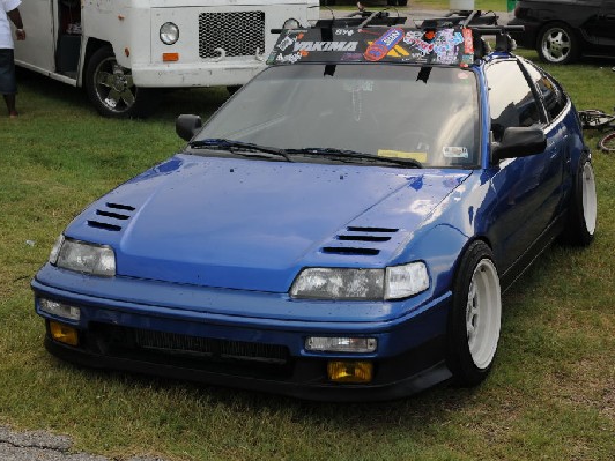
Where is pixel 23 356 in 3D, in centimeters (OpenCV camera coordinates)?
(-129, 57, 504)

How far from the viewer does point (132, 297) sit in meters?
4.37

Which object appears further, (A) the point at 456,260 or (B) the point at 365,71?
(B) the point at 365,71

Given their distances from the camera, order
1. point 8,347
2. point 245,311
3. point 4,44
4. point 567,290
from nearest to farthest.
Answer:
point 245,311
point 8,347
point 567,290
point 4,44

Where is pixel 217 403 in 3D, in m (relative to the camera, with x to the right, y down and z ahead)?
(-0.36, 0.70, 4.48)

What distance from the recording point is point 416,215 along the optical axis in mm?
4637

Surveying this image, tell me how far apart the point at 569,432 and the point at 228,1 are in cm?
760

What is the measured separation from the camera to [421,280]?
4.32 metres

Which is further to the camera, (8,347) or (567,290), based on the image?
(567,290)

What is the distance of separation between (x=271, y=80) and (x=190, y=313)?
2.11 metres

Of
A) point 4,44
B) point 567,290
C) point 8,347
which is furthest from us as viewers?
point 4,44

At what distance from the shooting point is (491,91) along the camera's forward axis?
18.9 feet

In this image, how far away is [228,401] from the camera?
15.0 ft

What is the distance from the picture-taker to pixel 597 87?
13.9 meters

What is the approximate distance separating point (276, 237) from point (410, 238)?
1.76 feet

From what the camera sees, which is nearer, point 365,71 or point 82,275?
point 82,275

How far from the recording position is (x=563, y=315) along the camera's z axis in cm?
573

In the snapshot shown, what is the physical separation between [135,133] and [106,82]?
120 centimetres

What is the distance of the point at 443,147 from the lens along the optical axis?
5.33 metres

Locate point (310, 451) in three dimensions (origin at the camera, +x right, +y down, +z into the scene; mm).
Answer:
(11, 817, 4102)

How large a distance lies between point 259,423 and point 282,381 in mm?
192

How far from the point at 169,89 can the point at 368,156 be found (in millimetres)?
8029

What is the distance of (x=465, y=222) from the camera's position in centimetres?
478
